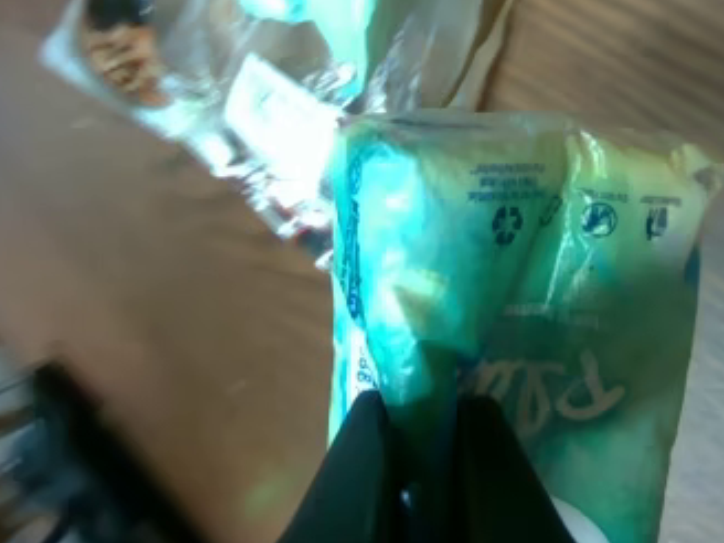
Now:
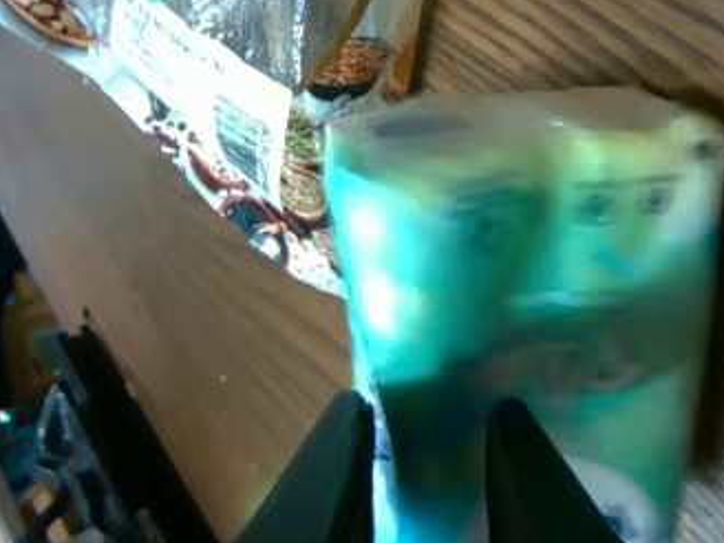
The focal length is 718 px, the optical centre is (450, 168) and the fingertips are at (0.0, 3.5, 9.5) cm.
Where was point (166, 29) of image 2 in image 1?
[289, 101]
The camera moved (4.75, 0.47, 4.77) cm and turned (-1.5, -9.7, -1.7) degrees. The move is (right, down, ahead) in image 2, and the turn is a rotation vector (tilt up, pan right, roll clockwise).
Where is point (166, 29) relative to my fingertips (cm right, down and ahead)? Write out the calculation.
Match in image 1: (289, 101)
Lens distortion: small
Corrected for the turn = (289, 101) rotated by (1.5, 9.7, 1.7) degrees = (415, 81)
Disparity in x = 415 − 166 = 249 px
Pixels from centre = 415 − 450 = -35 px
Depth = (focal length × move right − pixels from centre × move ahead) / disparity = (718 × 4.75 − (-35) × 4.77) / 249 = (3410.5 − (-166.95)) / 249 = 3577.45 / 249 = 14.4 cm
Right of the camera = (x − centre x) × depth / focal length = (166 − 450) × 14.4 / 718 = -5.7 cm
Down from the camera = (y − centre y) × depth / focal length = (29 − 168) × 14.4 / 718 = -2.8 cm
From the fingertips = (right, down, depth) − fingertips = (-5.7, -2.8, 14.4) − (0.0, 3.5, 9.5) = (-5.7, -6.3, 4.9) cm
Between the fingers? no
